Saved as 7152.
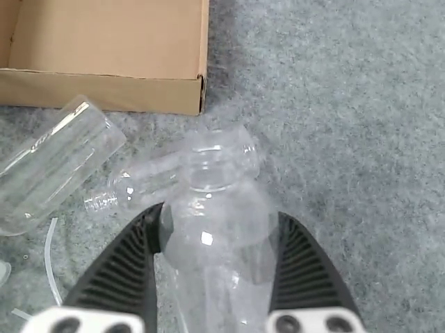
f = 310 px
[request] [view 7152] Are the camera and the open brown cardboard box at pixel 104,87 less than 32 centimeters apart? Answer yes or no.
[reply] Yes.
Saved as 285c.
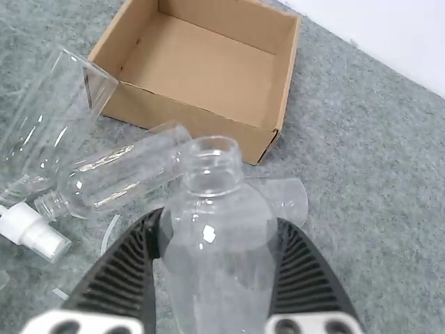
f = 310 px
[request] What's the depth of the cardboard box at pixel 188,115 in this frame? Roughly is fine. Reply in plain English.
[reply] The cardboard box at pixel 188,115 lies at roughly 25 centimeters from the camera.
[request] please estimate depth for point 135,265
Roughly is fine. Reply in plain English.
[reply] From where the picture was taken, point 135,265 is about 10 centimeters away.
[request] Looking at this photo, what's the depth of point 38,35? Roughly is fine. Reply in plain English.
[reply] From where the picture was taken, point 38,35 is about 30 centimeters away.
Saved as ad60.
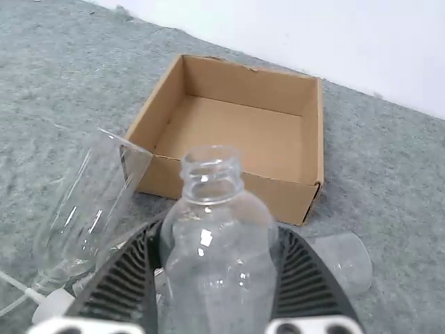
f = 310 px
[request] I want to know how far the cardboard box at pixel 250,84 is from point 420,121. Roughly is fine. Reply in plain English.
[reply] distance from the cardboard box at pixel 250,84 to point 420,121 is roughly 22 centimeters
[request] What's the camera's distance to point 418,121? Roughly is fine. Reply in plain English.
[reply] The range from the camera to point 418,121 is 39 centimeters.
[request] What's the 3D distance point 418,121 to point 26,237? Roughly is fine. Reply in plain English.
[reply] The Euclidean distance from point 418,121 to point 26,237 measures 43 centimeters.
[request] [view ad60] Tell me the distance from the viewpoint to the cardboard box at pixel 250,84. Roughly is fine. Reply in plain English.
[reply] The camera sees the cardboard box at pixel 250,84 at a depth of 35 centimeters.
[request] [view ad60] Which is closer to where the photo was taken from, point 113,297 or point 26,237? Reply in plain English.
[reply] Looking at point 113,297 and point 26,237, the camera sits closer to point 113,297.
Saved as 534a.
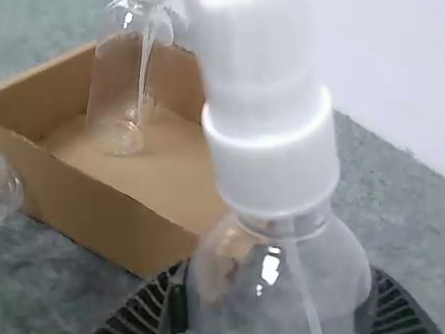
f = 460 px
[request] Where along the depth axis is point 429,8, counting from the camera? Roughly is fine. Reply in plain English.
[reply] The distance between the camera and point 429,8 comes out to 39 centimeters.
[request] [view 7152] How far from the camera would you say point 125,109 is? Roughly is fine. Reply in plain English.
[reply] The z-distance from the camera to point 125,109 is 24 centimeters.
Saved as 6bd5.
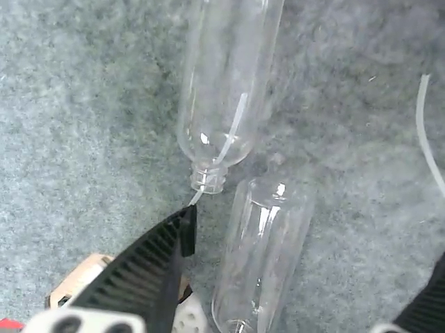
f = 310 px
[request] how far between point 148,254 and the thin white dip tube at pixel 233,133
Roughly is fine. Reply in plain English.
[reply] Point 148,254 and the thin white dip tube at pixel 233,133 are 10 centimeters apart.
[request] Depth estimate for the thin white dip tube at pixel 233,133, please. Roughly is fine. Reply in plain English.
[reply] Relative to the camera, the thin white dip tube at pixel 233,133 sits at a depth of 19 centimeters.
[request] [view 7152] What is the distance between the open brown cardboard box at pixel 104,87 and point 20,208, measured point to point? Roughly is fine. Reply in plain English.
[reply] The direct distance between the open brown cardboard box at pixel 104,87 and point 20,208 works out to 10 centimeters.
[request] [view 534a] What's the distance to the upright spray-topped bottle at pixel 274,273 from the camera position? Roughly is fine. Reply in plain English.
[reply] The upright spray-topped bottle at pixel 274,273 sits 9 centimeters from the camera.
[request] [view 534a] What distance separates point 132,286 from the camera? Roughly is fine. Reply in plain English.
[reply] Point 132,286 has a depth from the camera of 24 centimeters.
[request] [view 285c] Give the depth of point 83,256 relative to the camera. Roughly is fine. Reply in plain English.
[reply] The distance between the lens and point 83,256 is 22 centimeters.
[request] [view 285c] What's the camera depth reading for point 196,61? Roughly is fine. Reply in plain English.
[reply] The depth at point 196,61 is 34 centimeters.
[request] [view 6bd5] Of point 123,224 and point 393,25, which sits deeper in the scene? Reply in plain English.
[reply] Ranking point 123,224 and point 393,25 by depth, the farther comes out as point 123,224.
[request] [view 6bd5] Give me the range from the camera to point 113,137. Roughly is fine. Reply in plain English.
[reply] The z-distance from the camera to point 113,137 is 21 centimeters.
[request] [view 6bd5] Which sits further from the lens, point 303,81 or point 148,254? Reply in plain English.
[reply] Of point 148,254 and point 303,81, the more distant from the viewpoint is point 303,81.
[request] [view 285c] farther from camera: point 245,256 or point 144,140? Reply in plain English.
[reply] Ranking point 245,256 and point 144,140 by depth, the farther comes out as point 144,140.
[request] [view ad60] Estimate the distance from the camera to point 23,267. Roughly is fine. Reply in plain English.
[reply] The distance from the camera to point 23,267 is 22 centimeters.
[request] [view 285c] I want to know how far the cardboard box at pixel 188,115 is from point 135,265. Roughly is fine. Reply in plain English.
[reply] The segment joining the cardboard box at pixel 188,115 and point 135,265 has a length of 17 centimeters.
